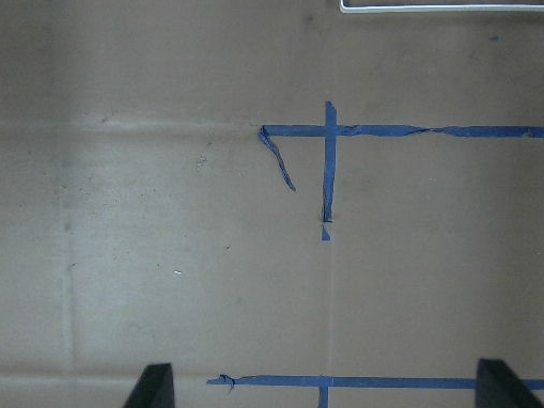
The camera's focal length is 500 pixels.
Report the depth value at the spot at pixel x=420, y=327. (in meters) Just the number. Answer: 0.472
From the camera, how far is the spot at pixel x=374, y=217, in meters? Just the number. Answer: 0.460
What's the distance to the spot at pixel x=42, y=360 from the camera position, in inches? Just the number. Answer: 19.4
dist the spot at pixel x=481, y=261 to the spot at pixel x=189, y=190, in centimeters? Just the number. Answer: 28.0
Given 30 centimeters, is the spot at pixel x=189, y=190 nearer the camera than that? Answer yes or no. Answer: No.
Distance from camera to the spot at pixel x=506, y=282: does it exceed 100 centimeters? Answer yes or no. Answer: No.
